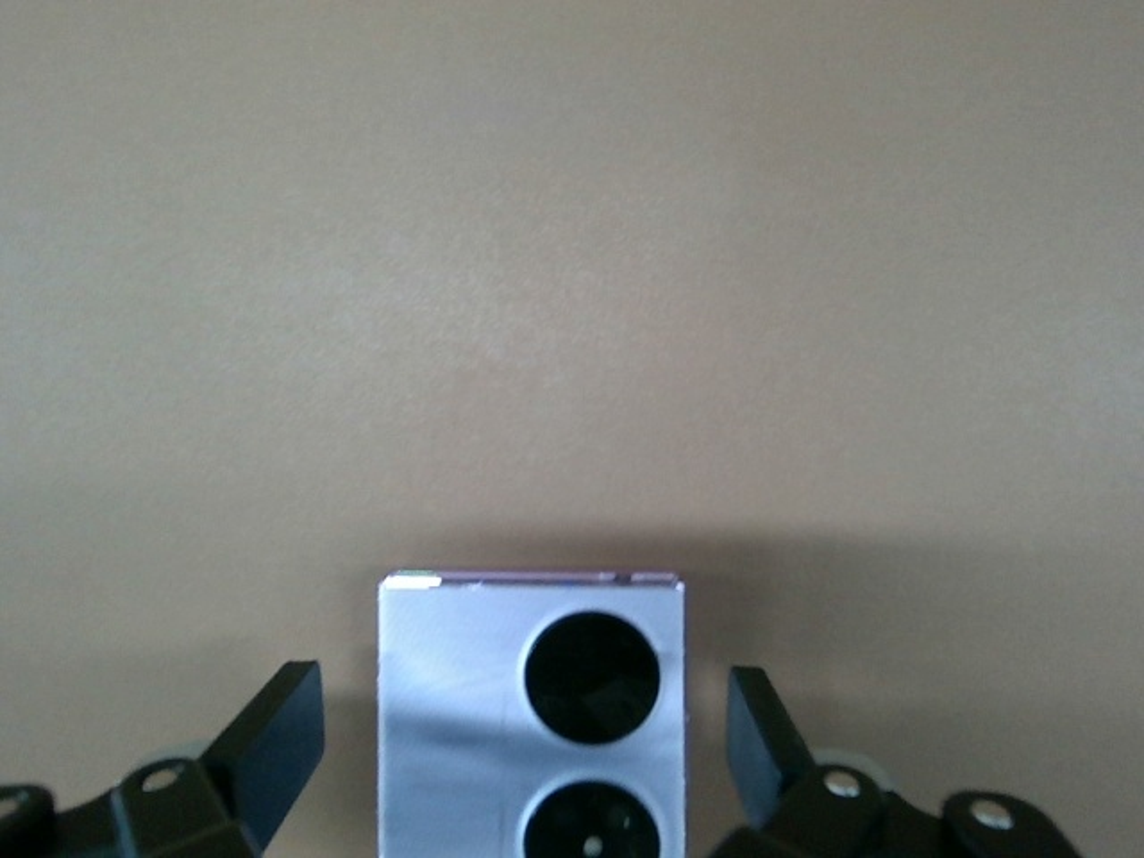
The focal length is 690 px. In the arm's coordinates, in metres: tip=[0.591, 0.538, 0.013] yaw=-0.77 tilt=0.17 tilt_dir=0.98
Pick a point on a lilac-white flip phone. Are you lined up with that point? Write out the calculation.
Lilac-white flip phone: pixel (449, 717)
Where the gripper would land: (530, 683)
Offset right in the picture ≈ -0.016 m
Offset up in the picture ≈ -0.003 m
Picture right, in the arm's axes = (cos(yaw), sin(yaw)) = (cos(-0.77), sin(-0.77)) = (0.718, -0.696)
Picture up, in the arm's axes = (-sin(yaw), cos(yaw)) = (0.696, 0.718)
Move = offset right · picture right + offset up · picture up = -0.016 · (0.718, -0.696) + (-0.003) · (0.696, 0.718) = (-0.014, 0.009) m
Goal = tip + move = (0.591, 0.538) + (-0.014, 0.009) = (0.577, 0.547) m
Length of the move = √((-0.014)² + 0.009²) = 0.017 m
Lined up (within 0.02 m)? 0.017 < 0.02, so yes
